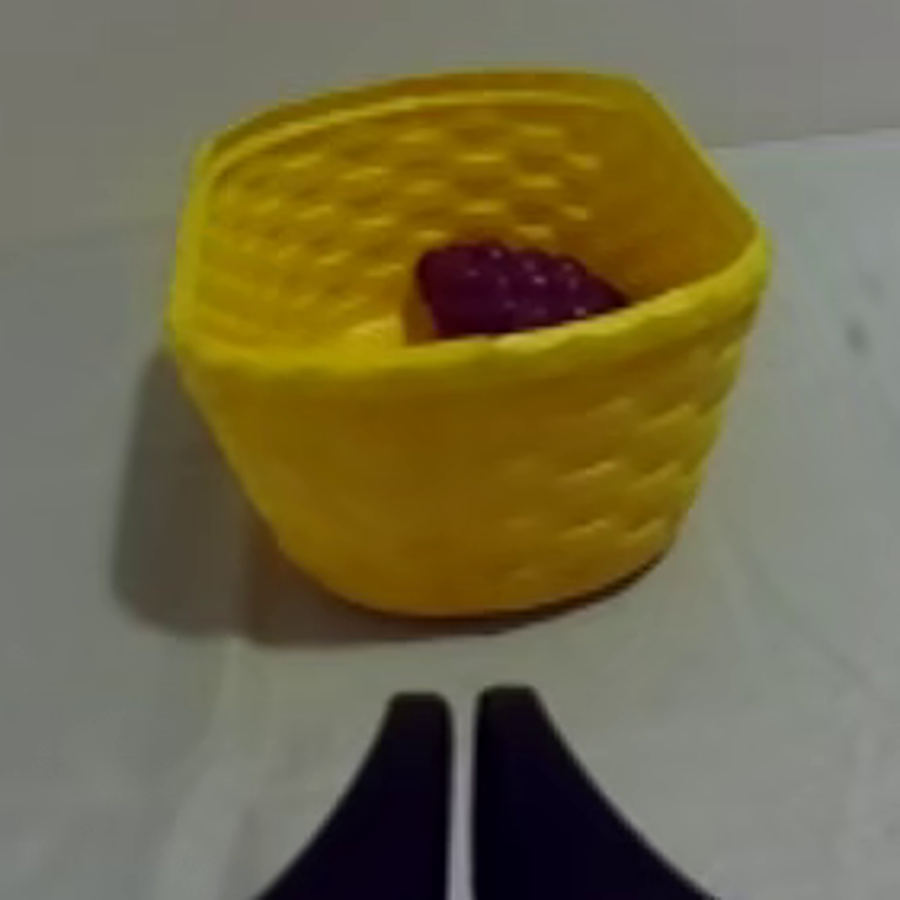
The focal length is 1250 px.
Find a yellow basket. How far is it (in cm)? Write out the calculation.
Position in the image: (466, 469)
Edges: (174, 342), (741, 342)
Size in the image = 741 - 174 = 567 px
Physical size ~ 16.6 cm
Depth = focal length * physical size / size in the image = 1250 * 16.6 / 567 = 36.6 cm
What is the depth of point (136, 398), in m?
0.56
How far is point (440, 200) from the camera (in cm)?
52.9
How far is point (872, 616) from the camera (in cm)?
37.3
